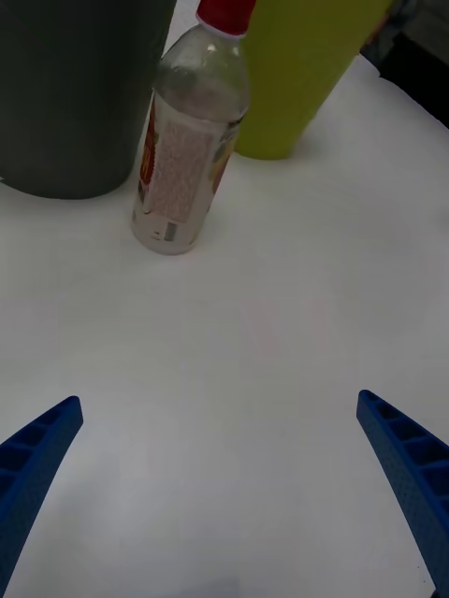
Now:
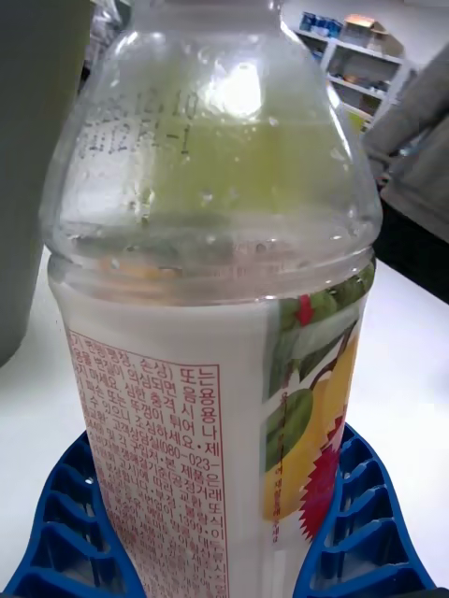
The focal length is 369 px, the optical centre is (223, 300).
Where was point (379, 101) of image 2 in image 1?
out of view
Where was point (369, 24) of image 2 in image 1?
out of view
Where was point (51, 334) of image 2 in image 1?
hidden
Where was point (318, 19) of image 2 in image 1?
out of view
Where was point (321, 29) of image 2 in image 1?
out of view
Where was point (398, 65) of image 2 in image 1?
out of view
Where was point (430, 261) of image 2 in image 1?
out of view
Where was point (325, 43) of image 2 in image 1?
out of view
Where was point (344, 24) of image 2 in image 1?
out of view
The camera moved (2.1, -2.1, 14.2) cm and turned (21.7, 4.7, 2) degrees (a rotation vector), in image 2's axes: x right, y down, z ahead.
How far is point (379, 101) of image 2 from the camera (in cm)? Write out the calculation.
Match in image 1: out of view, so can't triangulate
Estimated depth: about 269.7 cm
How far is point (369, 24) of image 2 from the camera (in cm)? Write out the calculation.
Match in image 1: out of view, so can't triangulate
Estimated depth: about 268.6 cm
